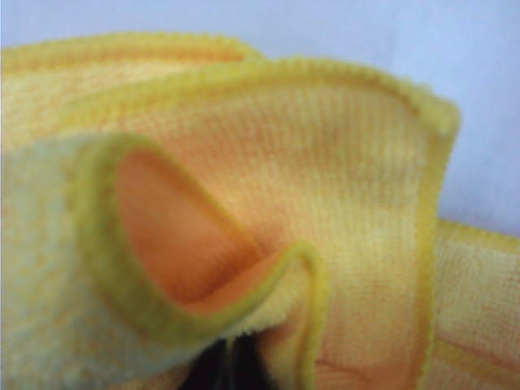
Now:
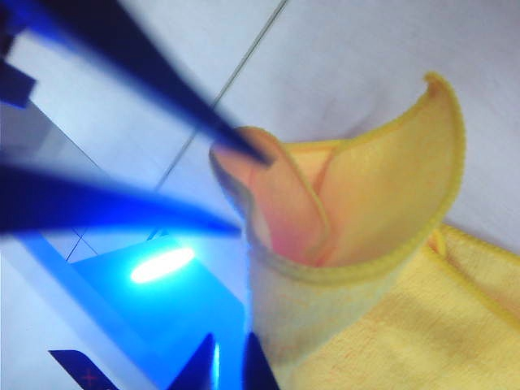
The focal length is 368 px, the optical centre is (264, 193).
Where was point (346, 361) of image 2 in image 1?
out of view
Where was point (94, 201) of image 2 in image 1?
moved
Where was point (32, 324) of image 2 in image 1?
out of view
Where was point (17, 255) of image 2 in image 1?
out of view
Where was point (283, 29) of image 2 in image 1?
out of view
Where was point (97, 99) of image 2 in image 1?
out of view
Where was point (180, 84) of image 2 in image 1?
moved
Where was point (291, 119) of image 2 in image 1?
out of view
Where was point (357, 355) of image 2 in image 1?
out of view
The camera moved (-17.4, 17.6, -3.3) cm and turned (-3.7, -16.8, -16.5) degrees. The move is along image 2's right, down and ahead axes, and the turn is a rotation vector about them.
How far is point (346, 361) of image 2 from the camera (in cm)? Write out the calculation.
Match in image 1: out of view, so can't triangulate
Estimated depth: about 20.7 cm
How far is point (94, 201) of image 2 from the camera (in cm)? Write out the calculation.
Match in image 1: it moved, so can't triangulate
Estimated depth: about 9.1 cm
